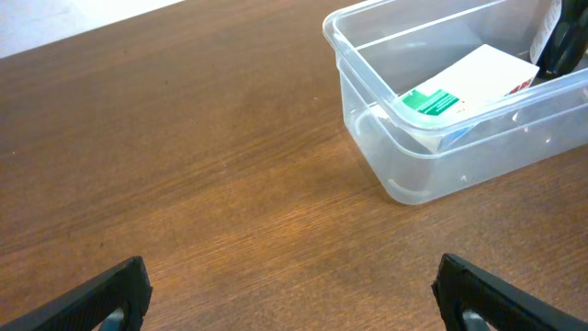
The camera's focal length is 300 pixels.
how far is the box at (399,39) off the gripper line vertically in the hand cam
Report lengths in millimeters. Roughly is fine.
58 mm up

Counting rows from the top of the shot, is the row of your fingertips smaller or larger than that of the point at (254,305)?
smaller

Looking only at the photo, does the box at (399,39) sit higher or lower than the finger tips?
higher

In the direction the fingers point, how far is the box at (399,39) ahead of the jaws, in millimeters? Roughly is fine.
196 mm

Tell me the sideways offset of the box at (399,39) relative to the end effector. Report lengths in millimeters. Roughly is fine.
87 mm to the right

